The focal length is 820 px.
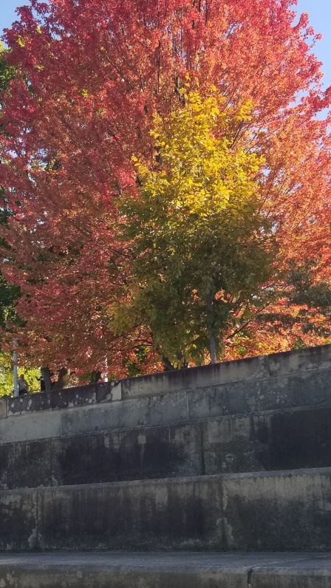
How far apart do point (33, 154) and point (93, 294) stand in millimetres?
3862

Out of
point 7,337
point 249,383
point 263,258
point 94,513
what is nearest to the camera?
point 94,513

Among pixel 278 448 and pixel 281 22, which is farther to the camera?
pixel 281 22

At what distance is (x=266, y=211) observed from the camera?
15.2 meters

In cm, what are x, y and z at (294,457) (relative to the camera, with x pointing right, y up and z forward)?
(87, -111, 562)

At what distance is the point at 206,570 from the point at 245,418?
2576 mm

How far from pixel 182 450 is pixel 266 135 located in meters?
11.2

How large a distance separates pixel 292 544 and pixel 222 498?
1.67ft

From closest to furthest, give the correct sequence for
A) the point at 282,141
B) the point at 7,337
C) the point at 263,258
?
the point at 263,258
the point at 282,141
the point at 7,337

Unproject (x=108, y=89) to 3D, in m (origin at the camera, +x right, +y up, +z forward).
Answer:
(-1.15, 4.10, 16.47)

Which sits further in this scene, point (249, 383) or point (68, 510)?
point (249, 383)

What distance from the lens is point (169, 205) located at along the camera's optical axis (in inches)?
529

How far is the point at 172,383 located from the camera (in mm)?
8079

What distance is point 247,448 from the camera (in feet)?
19.3

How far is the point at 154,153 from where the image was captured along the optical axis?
51.3ft

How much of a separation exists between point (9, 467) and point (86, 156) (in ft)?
31.2

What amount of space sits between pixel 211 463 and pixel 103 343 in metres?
10.4

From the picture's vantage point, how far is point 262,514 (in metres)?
4.36

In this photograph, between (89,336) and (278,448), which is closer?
(278,448)

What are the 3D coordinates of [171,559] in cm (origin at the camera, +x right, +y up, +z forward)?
(3, -132, 409)

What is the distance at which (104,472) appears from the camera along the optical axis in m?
6.64

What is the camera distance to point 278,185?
15.6 m

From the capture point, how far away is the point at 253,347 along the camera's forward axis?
15598 mm
